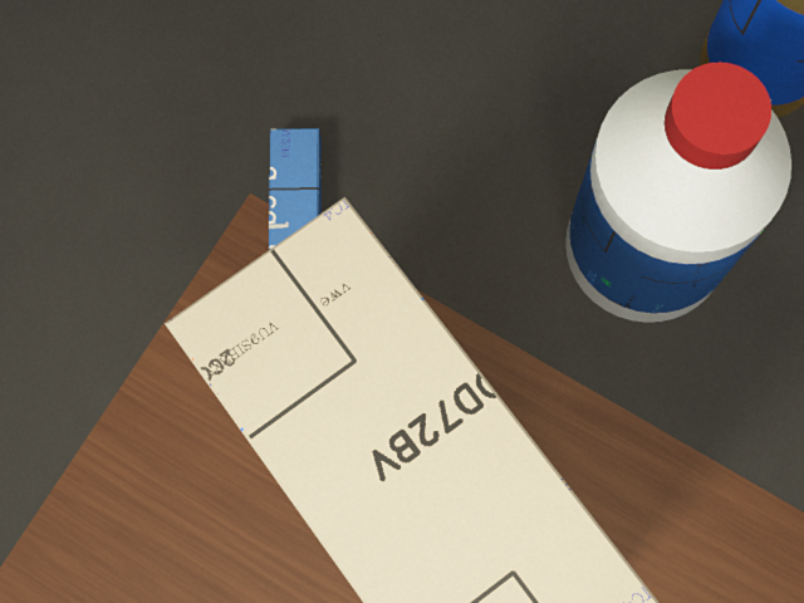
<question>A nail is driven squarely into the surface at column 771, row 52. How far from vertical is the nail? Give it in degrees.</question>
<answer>90</answer>
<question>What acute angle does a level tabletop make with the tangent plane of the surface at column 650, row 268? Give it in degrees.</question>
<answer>90</answer>
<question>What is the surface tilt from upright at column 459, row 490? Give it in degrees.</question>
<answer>90</answer>
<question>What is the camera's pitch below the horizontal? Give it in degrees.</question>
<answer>75</answer>
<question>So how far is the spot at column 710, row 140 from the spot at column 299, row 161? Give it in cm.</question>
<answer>19</answer>
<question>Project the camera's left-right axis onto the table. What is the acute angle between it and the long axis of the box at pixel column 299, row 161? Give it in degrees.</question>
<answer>89</answer>
